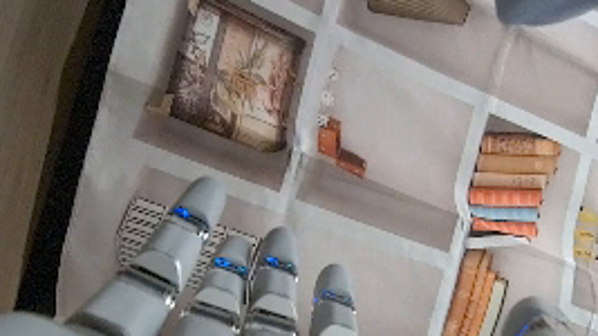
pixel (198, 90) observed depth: 51 centimetres
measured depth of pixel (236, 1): 55 centimetres
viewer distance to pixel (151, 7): 52 centimetres
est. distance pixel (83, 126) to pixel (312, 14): 26 centimetres
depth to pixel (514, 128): 60 centimetres
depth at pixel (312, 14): 57 centimetres
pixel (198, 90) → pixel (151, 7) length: 8 centimetres
